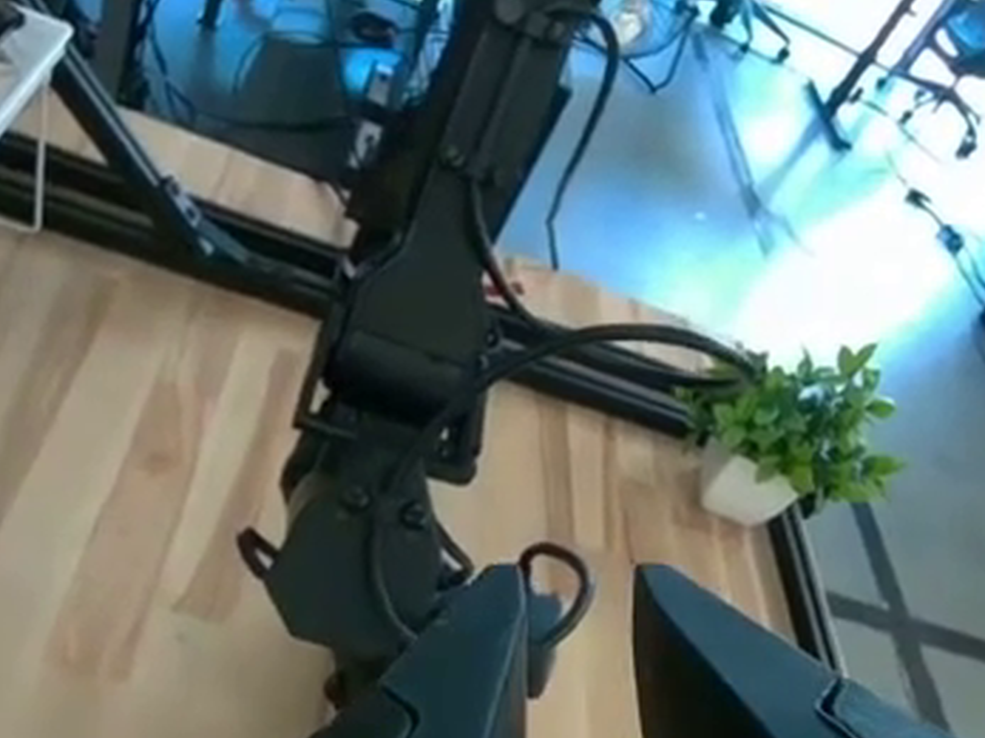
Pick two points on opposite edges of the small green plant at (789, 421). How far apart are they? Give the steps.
Real size ≈ 9.1 cm
Endpoints: (784, 367), (796, 489)
Size in the image = √((796 − 784)² + (489 − 367)²) = 123 px
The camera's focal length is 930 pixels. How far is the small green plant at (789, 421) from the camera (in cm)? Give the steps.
Distance = focal length × real size ÷ size in the image = 930 × 9.1 ÷ 123 = 68.8 cm
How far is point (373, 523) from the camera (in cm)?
34.1
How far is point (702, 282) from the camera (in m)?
2.895
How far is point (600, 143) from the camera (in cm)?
325.2
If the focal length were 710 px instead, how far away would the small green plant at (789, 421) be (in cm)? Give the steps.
Distance = focal length × real size ÷ size in the image = 710 × 9.1 ÷ 123 = 52.5 cm
